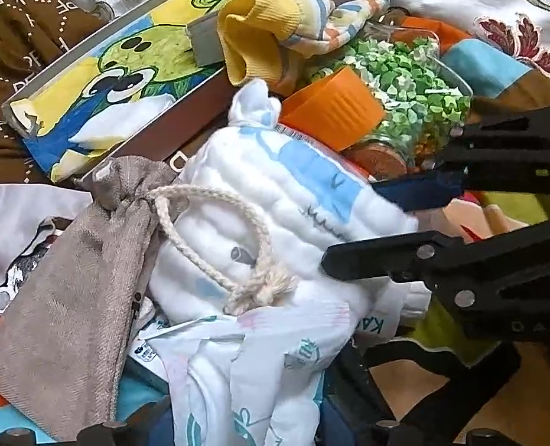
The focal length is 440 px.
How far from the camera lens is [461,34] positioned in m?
0.377

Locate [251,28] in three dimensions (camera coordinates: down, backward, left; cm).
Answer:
(-14.1, -29.5, 1.5)

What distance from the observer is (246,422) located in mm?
133

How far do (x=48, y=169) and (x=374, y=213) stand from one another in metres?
0.243

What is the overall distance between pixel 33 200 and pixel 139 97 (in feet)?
0.595

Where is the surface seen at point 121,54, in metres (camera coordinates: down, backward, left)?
(-0.203, -0.469, 0.173)

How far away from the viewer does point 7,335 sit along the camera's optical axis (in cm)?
18.2

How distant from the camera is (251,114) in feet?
0.678

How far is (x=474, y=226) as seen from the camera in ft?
0.923

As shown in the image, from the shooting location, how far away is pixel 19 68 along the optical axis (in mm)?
480

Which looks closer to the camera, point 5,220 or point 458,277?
point 458,277

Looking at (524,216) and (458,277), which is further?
(524,216)

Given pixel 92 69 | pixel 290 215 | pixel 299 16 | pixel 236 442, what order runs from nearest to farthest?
1. pixel 236 442
2. pixel 290 215
3. pixel 299 16
4. pixel 92 69

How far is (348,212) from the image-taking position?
0.614 ft

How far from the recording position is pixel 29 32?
476 millimetres

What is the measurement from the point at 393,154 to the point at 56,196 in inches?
8.70

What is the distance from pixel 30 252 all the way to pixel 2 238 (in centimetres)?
2.7

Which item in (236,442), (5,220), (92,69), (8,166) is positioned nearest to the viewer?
(236,442)

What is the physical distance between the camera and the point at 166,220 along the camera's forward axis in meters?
0.194

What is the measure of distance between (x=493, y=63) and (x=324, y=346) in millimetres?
331

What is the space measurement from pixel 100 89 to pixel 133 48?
0.078 meters

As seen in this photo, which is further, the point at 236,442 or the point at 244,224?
the point at 244,224

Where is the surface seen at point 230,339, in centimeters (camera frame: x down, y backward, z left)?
(4.1, -15.0, 1.5)
